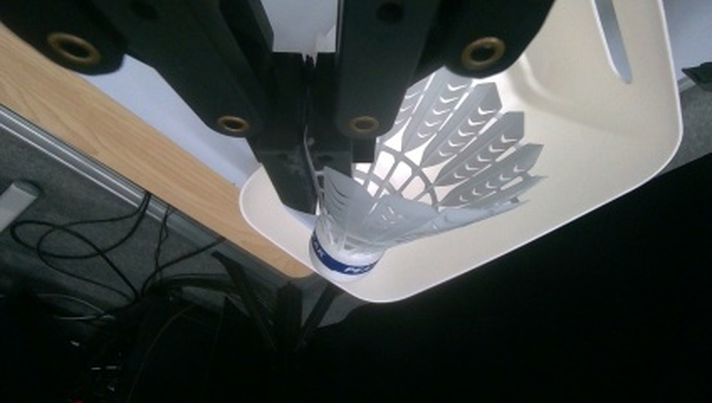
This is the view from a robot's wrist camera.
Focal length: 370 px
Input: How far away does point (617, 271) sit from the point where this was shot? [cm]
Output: 101.8 centimetres.
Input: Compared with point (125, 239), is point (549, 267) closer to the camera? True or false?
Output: True.
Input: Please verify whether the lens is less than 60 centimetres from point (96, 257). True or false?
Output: False.
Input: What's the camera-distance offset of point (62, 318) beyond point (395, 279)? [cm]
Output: 127.9 centimetres.
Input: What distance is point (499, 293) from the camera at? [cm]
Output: 118.9 centimetres.
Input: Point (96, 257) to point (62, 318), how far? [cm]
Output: 47.8 centimetres.
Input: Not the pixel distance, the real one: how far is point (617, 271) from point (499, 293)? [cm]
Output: 33.2 centimetres.
